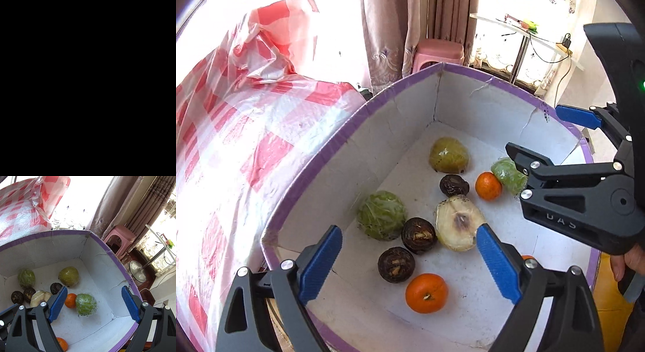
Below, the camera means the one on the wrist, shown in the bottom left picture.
Operator: How far is point x=97, y=282 from where the picture was taken?
Robot: 24.8 centimeters
Operator: Guess how far the wrapped green fruit at x=86, y=304 is from the lens.
Robot: 16.5 centimeters
Operator: Compute the norm of the vector from the white-topped table at x=161, y=241 to the wrapped green fruit at x=86, y=304.
Robot: 91.7 centimeters
